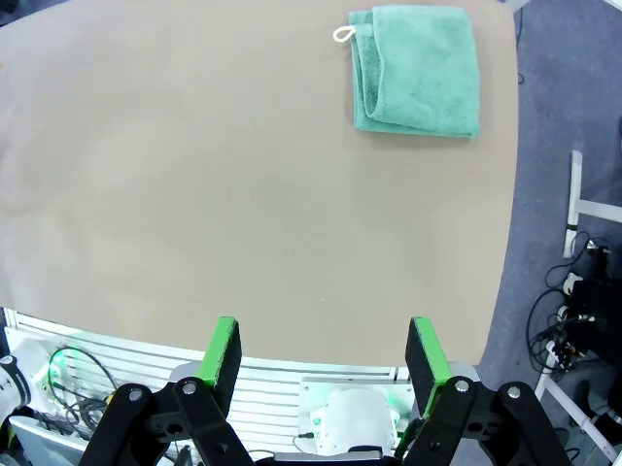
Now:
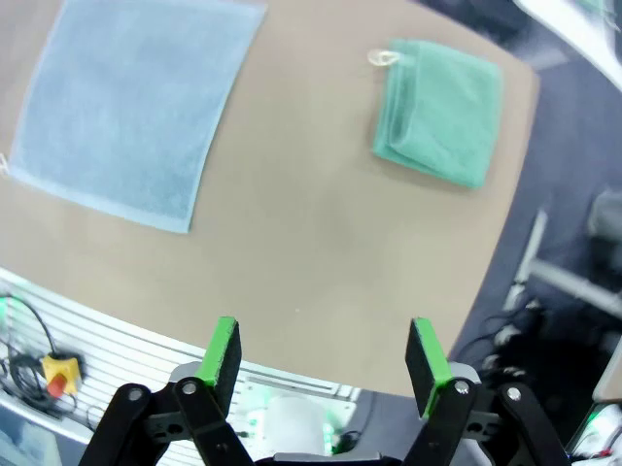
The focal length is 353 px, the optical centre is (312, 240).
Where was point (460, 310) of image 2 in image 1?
[493, 265]
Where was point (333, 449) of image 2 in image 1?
[402, 434]
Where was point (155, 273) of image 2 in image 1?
[183, 294]
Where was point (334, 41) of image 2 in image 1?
[291, 34]
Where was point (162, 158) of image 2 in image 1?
[164, 187]
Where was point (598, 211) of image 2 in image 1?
out of view
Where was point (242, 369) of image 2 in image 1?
[294, 370]
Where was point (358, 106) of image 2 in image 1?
[331, 88]
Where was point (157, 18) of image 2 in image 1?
[128, 64]
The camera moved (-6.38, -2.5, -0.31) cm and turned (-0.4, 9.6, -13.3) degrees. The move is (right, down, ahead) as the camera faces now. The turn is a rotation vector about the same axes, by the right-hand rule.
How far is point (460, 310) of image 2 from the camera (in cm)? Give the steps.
Same point in image 1: (493, 265)
Lens distortion: too large to triangulate
Depth ≈ 53.2 cm
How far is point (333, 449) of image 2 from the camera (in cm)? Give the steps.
Same point in image 1: (402, 434)
Lens distortion: too large to triangulate
Depth ≈ 67.0 cm
